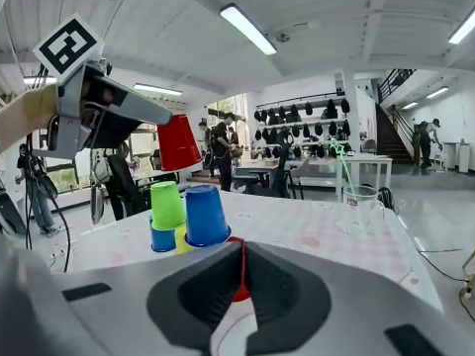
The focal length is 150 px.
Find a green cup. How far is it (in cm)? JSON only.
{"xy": [168, 212], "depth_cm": 24.6}
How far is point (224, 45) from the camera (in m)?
2.186
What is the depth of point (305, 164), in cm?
210.9
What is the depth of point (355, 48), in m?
2.063
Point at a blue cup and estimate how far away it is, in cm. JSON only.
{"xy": [208, 227], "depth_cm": 19.2}
